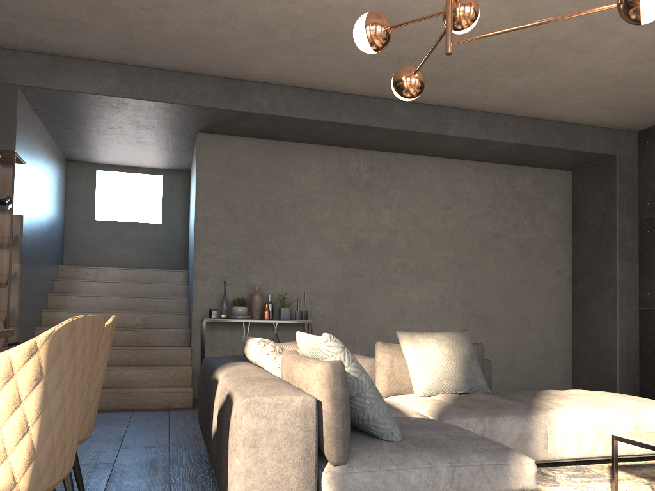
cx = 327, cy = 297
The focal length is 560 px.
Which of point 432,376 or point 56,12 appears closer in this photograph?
point 432,376

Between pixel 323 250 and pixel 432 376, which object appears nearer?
pixel 432 376

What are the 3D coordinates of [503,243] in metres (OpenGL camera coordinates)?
(2.13, 0.65, -6.81)

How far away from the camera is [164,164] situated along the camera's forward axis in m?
7.15

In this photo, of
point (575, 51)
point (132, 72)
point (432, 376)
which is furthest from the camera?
point (132, 72)

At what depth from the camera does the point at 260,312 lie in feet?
19.1

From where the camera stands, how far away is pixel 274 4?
13.1ft

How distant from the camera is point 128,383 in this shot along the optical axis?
17.4 feet

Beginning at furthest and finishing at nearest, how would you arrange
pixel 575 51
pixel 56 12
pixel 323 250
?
1. pixel 323 250
2. pixel 575 51
3. pixel 56 12

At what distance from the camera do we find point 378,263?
6.37 m

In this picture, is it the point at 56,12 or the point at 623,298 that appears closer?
the point at 56,12

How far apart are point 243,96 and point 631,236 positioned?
455 cm

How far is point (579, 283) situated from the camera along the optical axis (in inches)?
273

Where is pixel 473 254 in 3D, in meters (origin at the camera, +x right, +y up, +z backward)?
(1.73, 0.51, -6.70)

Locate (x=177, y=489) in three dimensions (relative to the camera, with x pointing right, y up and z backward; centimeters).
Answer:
(-72, -93, -273)

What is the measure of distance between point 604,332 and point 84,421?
20.0ft

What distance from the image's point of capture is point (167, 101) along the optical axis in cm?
507

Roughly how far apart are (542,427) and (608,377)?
12.9ft

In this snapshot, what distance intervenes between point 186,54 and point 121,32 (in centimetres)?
54

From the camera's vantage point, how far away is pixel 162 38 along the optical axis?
4520mm

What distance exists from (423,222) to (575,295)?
2.18 metres

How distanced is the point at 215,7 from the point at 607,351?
5.39 meters

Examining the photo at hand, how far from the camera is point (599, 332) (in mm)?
6584
